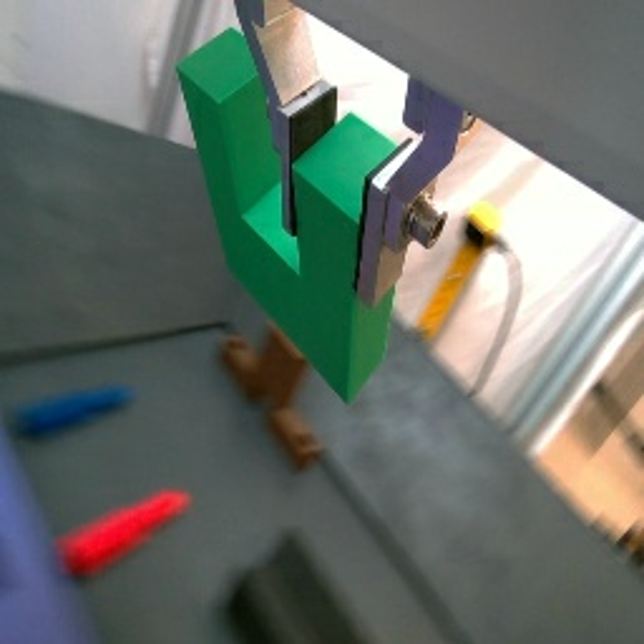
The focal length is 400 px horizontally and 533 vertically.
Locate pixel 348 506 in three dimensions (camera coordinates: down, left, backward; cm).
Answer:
(18.1, -4.5, -52.2)

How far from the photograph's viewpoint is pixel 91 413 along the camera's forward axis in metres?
0.408

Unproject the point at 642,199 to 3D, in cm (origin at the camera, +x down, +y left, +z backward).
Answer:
(-1.4, -5.1, -6.0)

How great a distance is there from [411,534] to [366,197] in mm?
470

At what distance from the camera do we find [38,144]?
1.375 feet

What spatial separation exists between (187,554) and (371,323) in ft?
0.960

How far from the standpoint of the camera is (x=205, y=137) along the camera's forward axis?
0.563 feet

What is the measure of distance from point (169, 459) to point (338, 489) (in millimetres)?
226

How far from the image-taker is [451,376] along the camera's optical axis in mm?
584

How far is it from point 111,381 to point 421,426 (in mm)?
404

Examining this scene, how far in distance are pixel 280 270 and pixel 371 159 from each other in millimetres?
63

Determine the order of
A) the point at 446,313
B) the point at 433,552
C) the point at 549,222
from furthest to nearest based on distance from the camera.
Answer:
the point at 446,313
the point at 549,222
the point at 433,552

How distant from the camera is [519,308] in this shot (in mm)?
589

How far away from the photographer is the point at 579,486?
3.254m

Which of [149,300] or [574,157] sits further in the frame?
[149,300]

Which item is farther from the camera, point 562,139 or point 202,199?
point 202,199

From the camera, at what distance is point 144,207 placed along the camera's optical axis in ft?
1.698

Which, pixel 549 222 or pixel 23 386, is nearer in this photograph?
pixel 23 386

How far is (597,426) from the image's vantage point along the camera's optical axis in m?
3.465

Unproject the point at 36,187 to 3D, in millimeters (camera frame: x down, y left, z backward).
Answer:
(-110, 295, -414)

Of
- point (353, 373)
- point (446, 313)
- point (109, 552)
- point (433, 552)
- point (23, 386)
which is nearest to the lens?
point (353, 373)

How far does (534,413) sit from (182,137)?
0.942 meters

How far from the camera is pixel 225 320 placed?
64.4 cm
